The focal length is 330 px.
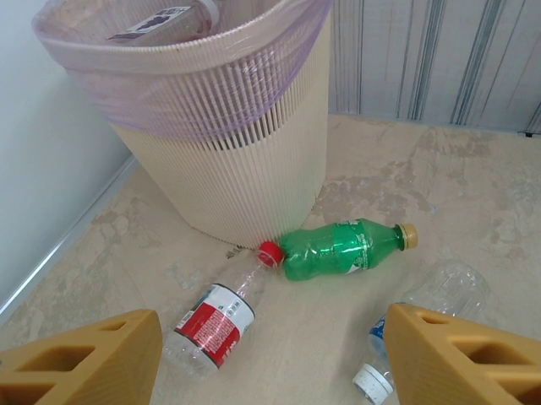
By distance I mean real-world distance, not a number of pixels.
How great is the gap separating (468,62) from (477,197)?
0.229 meters

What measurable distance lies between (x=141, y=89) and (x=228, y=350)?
0.261m

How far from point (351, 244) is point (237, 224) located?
0.446ft

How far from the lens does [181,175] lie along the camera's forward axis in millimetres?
354

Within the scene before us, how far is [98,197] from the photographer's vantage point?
2.023 feet

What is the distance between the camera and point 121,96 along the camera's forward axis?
0.277 metres

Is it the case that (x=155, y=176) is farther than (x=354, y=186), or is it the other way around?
(x=354, y=186)

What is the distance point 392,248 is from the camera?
38.6cm

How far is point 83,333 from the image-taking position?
7.6 cm

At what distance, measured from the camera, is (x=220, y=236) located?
1.516 ft

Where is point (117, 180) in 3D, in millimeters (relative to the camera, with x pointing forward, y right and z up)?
(640, -293, 40)

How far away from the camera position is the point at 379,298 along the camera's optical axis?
0.384 m

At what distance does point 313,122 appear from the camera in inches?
14.42

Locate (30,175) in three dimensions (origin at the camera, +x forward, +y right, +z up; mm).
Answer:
(543, -395, 41)

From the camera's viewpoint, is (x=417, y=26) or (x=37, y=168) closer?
(x=417, y=26)

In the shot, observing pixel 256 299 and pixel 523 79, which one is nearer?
pixel 256 299

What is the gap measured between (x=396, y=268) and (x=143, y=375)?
37.5 cm

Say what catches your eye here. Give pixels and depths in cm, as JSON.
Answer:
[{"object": "green bottle", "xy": [342, 247], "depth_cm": 37.3}, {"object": "blue-label bottle", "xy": [439, 295], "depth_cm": 31.6}, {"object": "red-label bottle", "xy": [215, 316], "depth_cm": 33.7}, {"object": "bin", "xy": [245, 169], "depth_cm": 31.6}]
